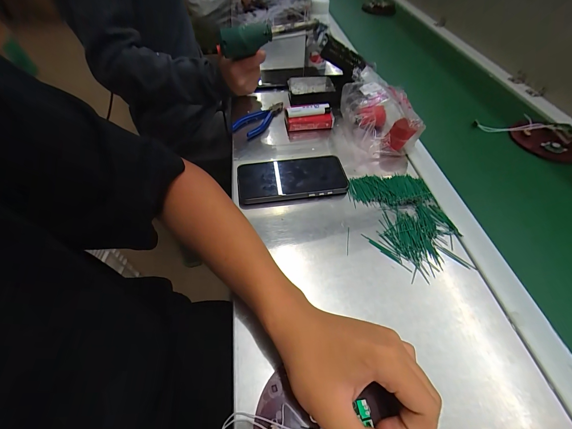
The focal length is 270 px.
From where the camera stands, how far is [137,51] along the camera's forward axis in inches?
21.35

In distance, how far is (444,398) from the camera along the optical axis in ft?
0.813

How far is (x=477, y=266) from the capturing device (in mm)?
336

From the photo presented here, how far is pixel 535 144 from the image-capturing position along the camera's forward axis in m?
0.485

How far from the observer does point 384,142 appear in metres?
0.458

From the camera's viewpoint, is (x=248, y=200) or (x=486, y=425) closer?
(x=486, y=425)

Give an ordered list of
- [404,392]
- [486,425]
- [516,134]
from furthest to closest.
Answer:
1. [516,134]
2. [486,425]
3. [404,392]

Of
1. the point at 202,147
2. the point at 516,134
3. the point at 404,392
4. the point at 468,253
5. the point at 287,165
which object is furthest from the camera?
the point at 202,147

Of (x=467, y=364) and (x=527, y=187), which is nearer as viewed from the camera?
(x=467, y=364)

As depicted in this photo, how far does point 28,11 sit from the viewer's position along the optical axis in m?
0.497

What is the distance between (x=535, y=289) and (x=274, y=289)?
57.8 centimetres

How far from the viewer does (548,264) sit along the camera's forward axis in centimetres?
50.9

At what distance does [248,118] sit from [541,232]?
600 mm

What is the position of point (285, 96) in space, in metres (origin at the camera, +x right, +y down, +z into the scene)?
(-0.001, -0.272, 0.619)

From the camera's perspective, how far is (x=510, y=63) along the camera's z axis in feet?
3.087

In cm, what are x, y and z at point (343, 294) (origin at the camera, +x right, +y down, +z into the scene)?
(6.7, 9.3, 31.3)

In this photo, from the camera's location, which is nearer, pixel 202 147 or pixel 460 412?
pixel 460 412

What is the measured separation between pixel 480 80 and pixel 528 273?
49.2 centimetres

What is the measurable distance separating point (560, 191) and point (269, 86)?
604 millimetres

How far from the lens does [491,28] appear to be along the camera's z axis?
865mm

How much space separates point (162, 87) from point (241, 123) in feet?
0.681

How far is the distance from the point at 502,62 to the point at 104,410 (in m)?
1.368

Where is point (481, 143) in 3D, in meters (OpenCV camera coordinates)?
(0.402, -0.145, 0.554)
